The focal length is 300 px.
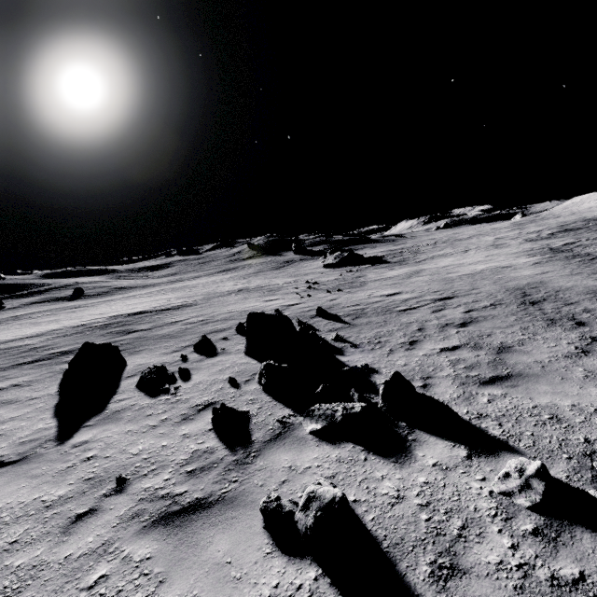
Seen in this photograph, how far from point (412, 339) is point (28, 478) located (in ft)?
29.3

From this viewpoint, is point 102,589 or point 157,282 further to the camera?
point 157,282

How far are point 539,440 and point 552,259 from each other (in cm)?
2016

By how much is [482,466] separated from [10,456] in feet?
25.2

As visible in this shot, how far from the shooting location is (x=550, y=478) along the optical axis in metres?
3.18

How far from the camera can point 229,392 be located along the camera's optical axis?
6.96m

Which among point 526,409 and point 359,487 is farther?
point 526,409

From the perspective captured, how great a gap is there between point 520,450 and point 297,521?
3059 millimetres

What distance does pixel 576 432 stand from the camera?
414 cm

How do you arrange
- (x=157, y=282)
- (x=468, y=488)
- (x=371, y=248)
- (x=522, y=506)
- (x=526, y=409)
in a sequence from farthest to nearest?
(x=371, y=248) > (x=157, y=282) > (x=526, y=409) > (x=468, y=488) > (x=522, y=506)

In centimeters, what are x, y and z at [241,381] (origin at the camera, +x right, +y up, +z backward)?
(-145, -209, -757)

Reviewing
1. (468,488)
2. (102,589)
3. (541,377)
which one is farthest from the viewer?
(541,377)

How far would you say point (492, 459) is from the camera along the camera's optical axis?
12.6ft

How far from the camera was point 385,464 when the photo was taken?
157 inches

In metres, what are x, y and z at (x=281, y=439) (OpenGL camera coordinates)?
(-0.28, -2.29, -4.84)

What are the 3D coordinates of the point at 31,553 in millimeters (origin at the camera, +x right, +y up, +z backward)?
(-2952, -2818, -3297)

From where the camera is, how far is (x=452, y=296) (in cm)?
1375

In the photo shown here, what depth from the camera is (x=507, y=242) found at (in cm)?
3412

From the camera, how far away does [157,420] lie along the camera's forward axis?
6.04 m

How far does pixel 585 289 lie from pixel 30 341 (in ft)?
89.7

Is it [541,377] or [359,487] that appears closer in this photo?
[359,487]

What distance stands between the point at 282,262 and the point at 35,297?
142 feet

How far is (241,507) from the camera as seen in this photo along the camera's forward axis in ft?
11.7
